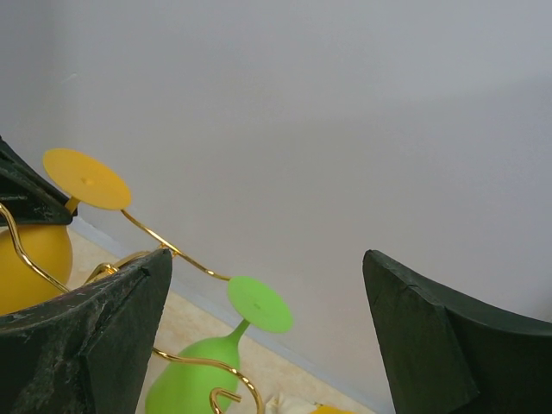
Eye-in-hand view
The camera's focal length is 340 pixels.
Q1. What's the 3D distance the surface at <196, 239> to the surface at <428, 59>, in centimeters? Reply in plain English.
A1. Between the surface at <196, 239> and the surface at <428, 59>, the distance is 49.0 cm.

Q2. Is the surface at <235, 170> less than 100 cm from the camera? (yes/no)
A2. yes

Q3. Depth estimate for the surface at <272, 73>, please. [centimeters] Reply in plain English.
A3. The range from the camera to the surface at <272, 73> is 53.0 cm.

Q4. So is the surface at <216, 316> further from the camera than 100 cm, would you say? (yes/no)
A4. no

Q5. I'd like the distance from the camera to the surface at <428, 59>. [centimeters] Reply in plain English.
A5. Along the camera's viewing axis, the surface at <428, 59> is 49.1 cm out.

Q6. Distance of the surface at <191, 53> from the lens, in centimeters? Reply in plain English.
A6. Measured from the camera, the surface at <191, 53> is 53.9 cm away.

